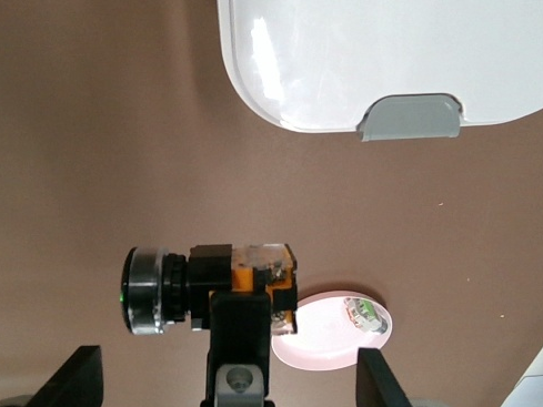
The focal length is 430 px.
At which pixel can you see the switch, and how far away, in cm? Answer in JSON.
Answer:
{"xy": [255, 276], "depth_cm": 21.8}

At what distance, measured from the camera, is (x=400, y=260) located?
1.890 ft

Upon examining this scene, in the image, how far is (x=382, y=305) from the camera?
63.2cm

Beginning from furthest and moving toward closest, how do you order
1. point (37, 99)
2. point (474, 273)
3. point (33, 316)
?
point (474, 273) > point (33, 316) > point (37, 99)

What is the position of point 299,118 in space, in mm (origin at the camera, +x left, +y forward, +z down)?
(-17, 265, -52)

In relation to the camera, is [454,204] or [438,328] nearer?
[454,204]

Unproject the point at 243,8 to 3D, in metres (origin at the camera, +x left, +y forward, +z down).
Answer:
(0.015, 0.223, -0.101)

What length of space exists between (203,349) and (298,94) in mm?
504

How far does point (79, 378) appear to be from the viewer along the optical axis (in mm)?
129

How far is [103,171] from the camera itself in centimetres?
44.1

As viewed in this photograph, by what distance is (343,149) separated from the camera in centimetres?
45.7

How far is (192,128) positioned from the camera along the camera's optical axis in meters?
0.42

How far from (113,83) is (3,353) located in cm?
46.7

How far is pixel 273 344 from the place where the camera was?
646 millimetres

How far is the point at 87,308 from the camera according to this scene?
56.8 centimetres

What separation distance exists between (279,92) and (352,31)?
2.04 inches

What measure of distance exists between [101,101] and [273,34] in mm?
227

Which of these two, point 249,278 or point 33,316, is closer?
point 249,278
